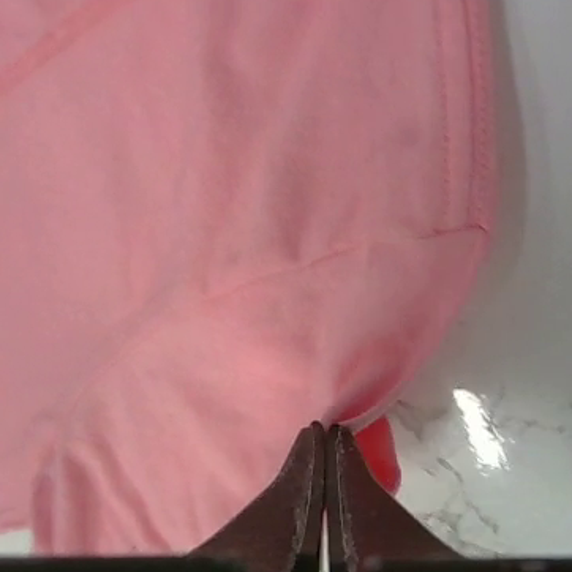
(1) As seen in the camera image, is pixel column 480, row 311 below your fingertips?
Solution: no
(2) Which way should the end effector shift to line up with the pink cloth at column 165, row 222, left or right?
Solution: left
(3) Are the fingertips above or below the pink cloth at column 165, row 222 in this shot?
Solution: below
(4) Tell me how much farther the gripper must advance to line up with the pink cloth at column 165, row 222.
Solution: roughly 66 mm
